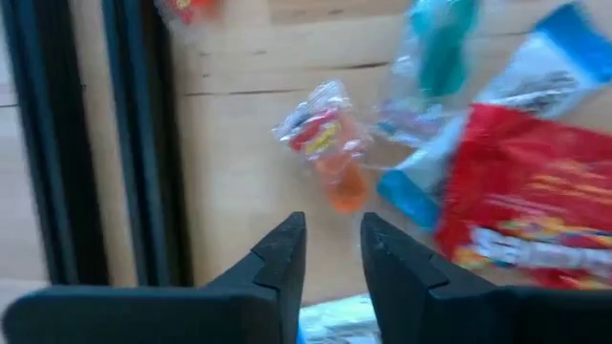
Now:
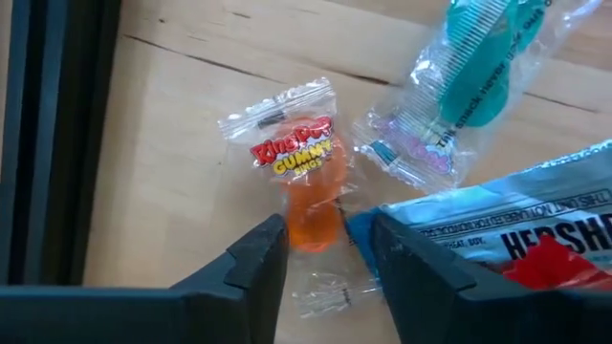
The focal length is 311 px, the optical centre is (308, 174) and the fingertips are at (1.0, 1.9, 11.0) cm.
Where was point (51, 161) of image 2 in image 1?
[159, 197]
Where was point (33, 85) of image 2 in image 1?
[136, 148]
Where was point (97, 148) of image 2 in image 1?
[182, 183]
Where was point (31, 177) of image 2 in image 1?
[147, 214]
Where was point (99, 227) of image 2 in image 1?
[198, 242]
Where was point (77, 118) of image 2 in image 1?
[167, 163]
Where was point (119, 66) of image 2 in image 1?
[183, 117]
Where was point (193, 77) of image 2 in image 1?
[238, 107]
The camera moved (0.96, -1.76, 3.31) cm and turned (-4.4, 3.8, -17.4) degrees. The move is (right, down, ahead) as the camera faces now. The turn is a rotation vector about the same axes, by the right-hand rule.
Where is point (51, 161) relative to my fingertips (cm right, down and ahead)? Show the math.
Same point in image 1: (159, 197)
Lens distortion: small
Without the rotation = (159, 197) rotated by (4.4, -3.8, 17.4) degrees = (136, 123)
Shift in x = 136 - 51 = 85 px
Pixels from centre = 136 - 308 = -172 px
Depth = (focal length × move right - pixels from centre × move ahead) / shift = (311 × 0.96 - (-172) × 3.31) / 85 = (298.56 - (-569.32)) / 85 = 867.88 / 85 = 10.2 cm
Right of the camera ≈ -8.6 cm
Down from the camera ≈ -0.4 cm
From the fingertips = (right, down, depth) - fingertips = (-8.6, -0.4, 10.2) - (1.0, 1.9, 11.0) = (-9.6, -2.3, -0.8) cm
Between the fingers? no
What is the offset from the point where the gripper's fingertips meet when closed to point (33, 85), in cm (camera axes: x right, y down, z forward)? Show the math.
Same point in image 1: (136, 148)
Lens distortion: small
Without the rotation = (136, 148) rotated by (4.4, -3.8, 17.4) degrees = (126, 66)
Shift in x = 126 - 33 = 93 px
Pixels from centre = 126 - 308 = -182 px
Depth = (focal length × move right - pixels from centre × move ahead) / shift = (311 × 0.96 - (-182) × 3.31) / 93 = (298.56 - (-602.42)) / 93 = 900.98 / 93 = 9.7 cm
Right of the camera = (x - centre x) × depth / focal length = (33 - 308) × 9.7 / 311 = -8.6 cm
Down from the camera = (y - centre y) × depth / focal length = (85 - 174) × 9.7 / 311 = -2.8 cm
From the fingertips = (right, down, depth) - fingertips = (-8.6, -2.8, 9.7) - (1.0, 1.9, 11.0) = (-9.6, -4.7, -1.3) cm
Between the fingers? no
